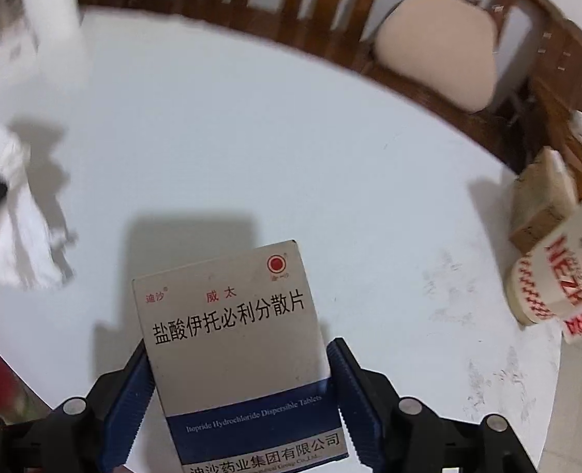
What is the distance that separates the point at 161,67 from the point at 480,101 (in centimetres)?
97.8

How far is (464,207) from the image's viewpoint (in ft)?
1.048

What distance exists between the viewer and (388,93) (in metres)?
0.404

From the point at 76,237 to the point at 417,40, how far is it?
3.472 ft

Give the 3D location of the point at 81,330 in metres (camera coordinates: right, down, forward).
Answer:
(-0.145, 0.064, 0.179)

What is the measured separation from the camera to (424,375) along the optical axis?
21.5 cm

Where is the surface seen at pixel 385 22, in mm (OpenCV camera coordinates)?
(333, -698, 836)

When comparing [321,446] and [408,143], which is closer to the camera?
[321,446]

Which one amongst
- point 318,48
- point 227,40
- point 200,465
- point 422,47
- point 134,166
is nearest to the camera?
point 200,465

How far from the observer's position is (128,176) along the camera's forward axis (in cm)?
24.9

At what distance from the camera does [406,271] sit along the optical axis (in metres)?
0.258

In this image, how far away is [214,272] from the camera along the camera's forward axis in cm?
10.3

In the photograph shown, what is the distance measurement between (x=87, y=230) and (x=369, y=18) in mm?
1177

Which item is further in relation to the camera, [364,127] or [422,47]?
[422,47]

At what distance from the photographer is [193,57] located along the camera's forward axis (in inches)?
14.34

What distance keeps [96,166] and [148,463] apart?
0.827 ft

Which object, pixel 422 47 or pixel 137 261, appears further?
pixel 422 47

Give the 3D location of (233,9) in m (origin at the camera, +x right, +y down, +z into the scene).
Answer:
(-0.188, -0.908, 1.014)

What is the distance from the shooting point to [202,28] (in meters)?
0.416

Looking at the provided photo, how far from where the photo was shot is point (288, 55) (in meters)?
0.405

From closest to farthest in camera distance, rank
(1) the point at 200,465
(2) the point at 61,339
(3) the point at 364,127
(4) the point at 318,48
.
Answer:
(1) the point at 200,465, (2) the point at 61,339, (3) the point at 364,127, (4) the point at 318,48

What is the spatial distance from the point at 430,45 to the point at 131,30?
87.4 cm

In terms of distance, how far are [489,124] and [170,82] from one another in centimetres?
107.5
